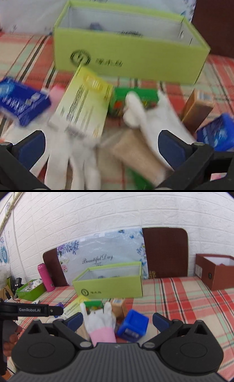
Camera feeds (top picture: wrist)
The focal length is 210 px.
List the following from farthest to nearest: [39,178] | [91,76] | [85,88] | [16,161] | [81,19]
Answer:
1. [81,19]
2. [91,76]
3. [85,88]
4. [39,178]
5. [16,161]

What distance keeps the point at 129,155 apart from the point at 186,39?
0.31 meters

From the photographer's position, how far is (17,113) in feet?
0.78

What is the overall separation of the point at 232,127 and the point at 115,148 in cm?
15.7

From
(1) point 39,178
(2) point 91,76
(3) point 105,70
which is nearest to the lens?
(1) point 39,178

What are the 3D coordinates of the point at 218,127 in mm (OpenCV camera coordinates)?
(138, 46, 259)

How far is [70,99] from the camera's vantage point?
26.3 cm

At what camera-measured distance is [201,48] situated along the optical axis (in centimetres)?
34.1

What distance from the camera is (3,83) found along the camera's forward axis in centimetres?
29.5

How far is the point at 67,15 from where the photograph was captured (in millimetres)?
407

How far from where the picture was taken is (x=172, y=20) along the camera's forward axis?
0.46m

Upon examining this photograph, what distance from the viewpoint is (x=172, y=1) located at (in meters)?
0.44

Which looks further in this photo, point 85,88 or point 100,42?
point 100,42

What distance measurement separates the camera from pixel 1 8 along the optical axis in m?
0.41

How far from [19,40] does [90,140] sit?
0.32 meters

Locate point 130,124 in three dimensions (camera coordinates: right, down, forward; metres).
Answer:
(0.018, 0.039, 0.275)

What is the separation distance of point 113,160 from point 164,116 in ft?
0.28

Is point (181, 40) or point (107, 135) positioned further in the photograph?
point (181, 40)

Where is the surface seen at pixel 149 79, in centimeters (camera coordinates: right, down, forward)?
(6.1, -2.9, 38.9)

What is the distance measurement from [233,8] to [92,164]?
50.1 centimetres

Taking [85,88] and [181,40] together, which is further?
[181,40]

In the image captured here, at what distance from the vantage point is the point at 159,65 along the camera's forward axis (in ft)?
1.20

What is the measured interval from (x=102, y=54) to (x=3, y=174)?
0.29m
